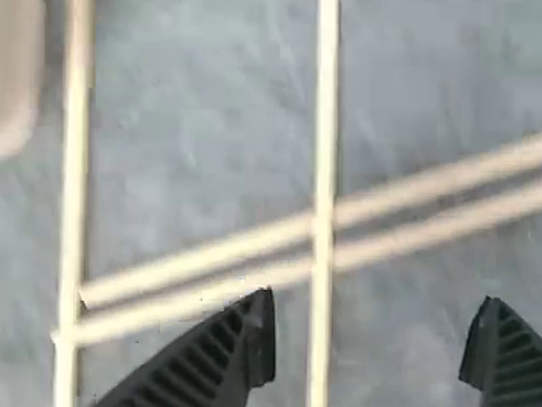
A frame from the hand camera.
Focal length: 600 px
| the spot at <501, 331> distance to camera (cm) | 11.2 |
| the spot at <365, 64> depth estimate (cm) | 22.1 |
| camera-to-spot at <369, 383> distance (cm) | 21.3 |
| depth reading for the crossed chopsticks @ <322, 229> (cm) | 21.5 |
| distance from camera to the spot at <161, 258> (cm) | 21.8 |
